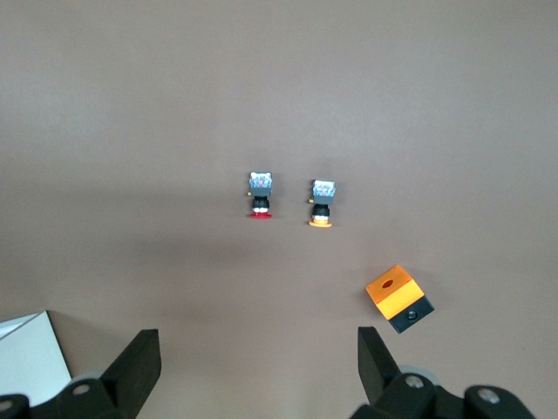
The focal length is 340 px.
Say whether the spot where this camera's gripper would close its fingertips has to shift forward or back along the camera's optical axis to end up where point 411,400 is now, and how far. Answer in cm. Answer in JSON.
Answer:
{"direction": "back", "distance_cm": 6.8}

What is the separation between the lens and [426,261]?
598 mm

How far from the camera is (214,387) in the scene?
2.124ft

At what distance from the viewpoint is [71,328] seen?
62.7cm

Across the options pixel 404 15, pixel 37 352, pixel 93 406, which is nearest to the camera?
pixel 93 406

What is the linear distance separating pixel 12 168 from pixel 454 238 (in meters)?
0.779

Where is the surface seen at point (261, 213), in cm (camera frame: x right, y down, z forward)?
(-3.3, 0.4, 56.2)

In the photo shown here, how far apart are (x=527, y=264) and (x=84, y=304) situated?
0.807m

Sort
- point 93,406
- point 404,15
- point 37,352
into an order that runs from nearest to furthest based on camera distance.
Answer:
1. point 93,406
2. point 404,15
3. point 37,352

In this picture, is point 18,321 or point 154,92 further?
point 18,321

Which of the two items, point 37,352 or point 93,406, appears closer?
point 93,406

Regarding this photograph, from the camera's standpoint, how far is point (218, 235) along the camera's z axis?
1.952 ft

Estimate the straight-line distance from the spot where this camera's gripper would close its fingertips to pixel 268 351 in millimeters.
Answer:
512

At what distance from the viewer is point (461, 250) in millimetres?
593

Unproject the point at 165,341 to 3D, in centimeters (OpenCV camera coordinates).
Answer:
(-21.7, 24.6, 63.0)

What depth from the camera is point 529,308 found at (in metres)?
0.611

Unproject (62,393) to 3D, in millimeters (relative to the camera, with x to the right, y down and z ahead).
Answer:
(-66, 55, 101)

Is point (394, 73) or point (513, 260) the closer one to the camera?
point (394, 73)

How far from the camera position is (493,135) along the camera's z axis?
1.835 ft

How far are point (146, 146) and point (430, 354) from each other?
638mm

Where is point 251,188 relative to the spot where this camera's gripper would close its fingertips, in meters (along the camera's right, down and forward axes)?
(-0.037, -0.097, 0.389)

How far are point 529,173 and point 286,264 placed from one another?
44.5 cm

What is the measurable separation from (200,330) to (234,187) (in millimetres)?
275

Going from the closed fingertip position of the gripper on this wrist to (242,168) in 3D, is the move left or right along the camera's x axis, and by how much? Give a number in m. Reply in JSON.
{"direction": "left", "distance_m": 0.054}

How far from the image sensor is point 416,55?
1.769ft

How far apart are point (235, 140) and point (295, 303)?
12.09 inches

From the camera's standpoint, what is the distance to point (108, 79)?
0.551 meters
